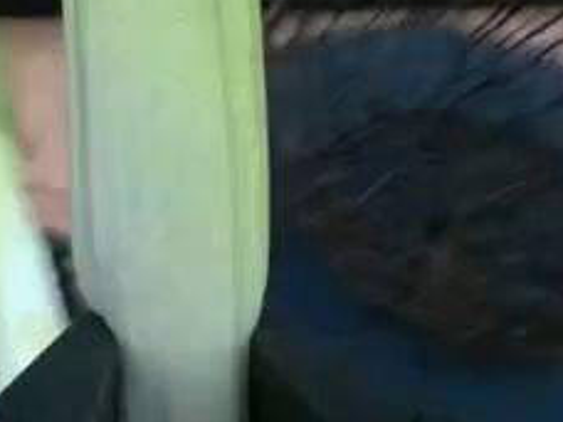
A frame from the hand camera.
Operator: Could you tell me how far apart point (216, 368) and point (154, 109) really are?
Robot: About 31 mm
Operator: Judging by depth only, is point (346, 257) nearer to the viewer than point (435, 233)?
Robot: Yes
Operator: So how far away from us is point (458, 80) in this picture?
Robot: About 617 mm
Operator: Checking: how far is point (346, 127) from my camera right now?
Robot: About 573 mm
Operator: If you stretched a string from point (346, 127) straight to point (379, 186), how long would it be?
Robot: About 54 mm
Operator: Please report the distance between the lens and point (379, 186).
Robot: About 543 mm
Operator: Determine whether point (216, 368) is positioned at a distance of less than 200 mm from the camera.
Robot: Yes
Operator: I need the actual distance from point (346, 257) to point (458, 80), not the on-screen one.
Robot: About 237 mm
